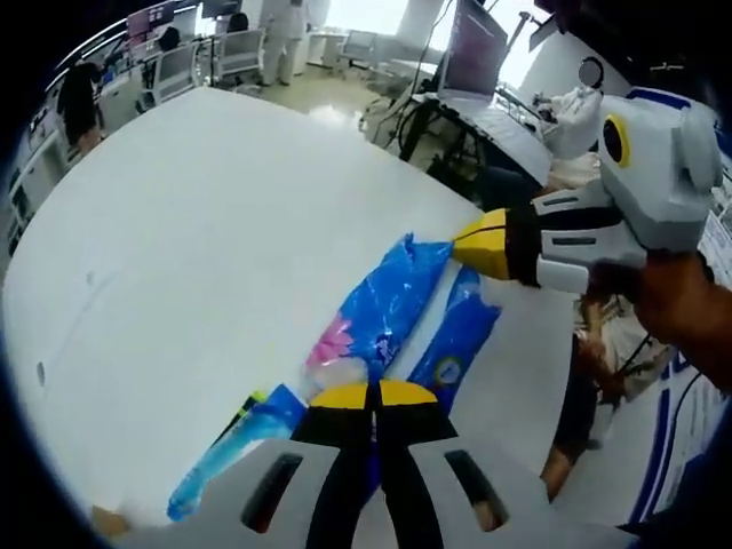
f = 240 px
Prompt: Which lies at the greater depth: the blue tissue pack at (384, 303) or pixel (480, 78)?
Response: pixel (480, 78)

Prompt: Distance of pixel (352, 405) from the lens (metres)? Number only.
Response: 0.083

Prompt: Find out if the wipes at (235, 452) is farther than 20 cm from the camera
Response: no

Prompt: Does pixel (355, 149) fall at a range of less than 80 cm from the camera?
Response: yes

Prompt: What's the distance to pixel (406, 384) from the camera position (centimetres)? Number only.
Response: 9.5

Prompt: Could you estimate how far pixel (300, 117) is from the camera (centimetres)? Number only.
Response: 40.2

